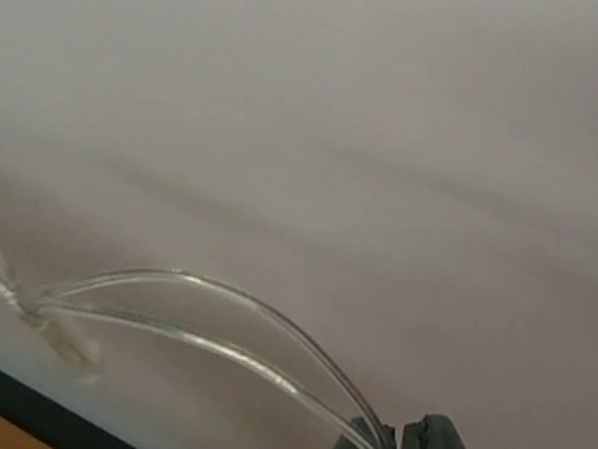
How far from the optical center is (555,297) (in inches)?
8.32

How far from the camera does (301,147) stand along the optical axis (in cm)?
23.4

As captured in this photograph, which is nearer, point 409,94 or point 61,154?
point 409,94

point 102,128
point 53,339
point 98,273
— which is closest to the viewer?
point 102,128

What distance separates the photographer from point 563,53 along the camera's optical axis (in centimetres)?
16.6

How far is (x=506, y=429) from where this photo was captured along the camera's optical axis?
0.26 meters

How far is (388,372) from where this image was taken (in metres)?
0.28

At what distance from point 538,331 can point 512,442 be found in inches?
2.41

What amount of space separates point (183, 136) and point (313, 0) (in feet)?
0.27

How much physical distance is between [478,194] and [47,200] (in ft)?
0.70

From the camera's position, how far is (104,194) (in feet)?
1.03

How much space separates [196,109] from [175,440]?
24.5 centimetres

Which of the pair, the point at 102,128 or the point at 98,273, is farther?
the point at 98,273

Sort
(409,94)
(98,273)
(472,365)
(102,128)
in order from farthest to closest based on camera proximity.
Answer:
(98,273), (102,128), (472,365), (409,94)

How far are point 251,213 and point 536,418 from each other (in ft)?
0.40

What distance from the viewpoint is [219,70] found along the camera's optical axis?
23.5 centimetres

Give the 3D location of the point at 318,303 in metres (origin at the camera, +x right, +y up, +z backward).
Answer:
(0.008, -0.029, -0.277)

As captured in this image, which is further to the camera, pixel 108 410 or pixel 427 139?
pixel 108 410

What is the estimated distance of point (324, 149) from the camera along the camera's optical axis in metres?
0.23

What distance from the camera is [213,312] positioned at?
32.1 centimetres

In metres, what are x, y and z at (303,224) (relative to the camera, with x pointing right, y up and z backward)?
(0.002, 0.000, -0.255)

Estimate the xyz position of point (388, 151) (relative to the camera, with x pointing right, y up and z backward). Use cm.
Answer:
(2.6, 2.2, -21.4)

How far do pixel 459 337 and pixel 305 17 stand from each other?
116 mm
